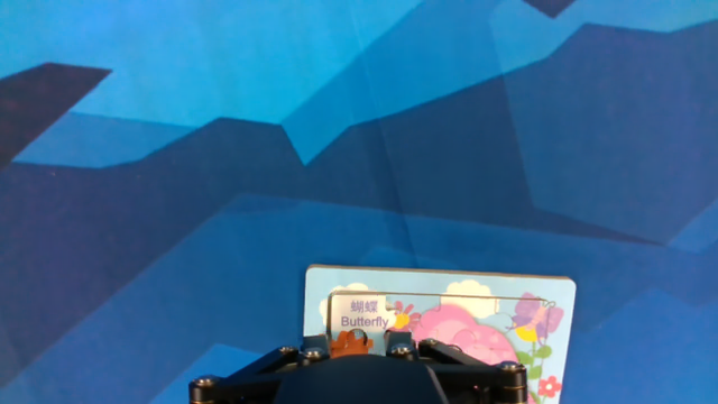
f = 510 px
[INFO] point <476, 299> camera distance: 27.5 cm
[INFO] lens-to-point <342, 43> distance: 24.7 cm
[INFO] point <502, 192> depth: 26.6 cm
